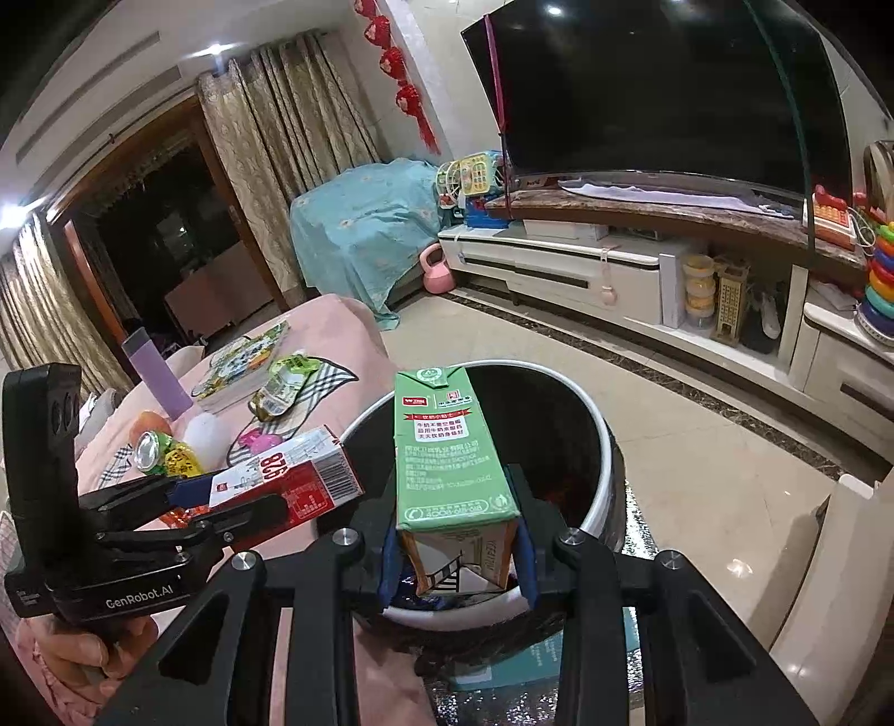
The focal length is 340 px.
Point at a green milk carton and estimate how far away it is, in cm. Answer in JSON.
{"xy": [457, 510], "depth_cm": 8.8}
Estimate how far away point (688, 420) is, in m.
0.711
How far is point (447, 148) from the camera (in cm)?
152.1
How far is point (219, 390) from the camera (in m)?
0.456
